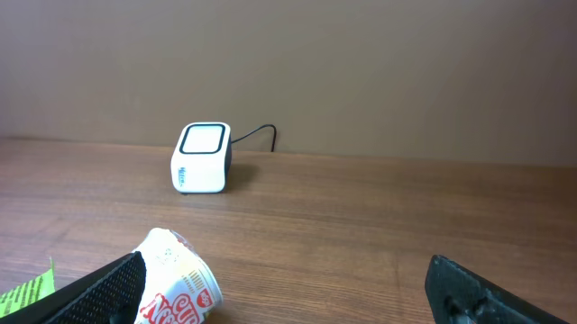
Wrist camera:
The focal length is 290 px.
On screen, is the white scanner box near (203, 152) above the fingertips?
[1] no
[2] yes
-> [2] yes
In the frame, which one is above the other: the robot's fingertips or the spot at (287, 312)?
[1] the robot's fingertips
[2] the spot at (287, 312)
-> [1] the robot's fingertips
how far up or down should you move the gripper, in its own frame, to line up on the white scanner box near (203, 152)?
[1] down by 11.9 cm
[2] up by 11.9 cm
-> [1] down by 11.9 cm
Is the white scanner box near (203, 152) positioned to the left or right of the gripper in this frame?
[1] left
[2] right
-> [1] left
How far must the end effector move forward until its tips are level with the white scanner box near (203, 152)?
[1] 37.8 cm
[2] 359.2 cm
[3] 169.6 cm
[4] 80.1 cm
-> [1] 37.8 cm
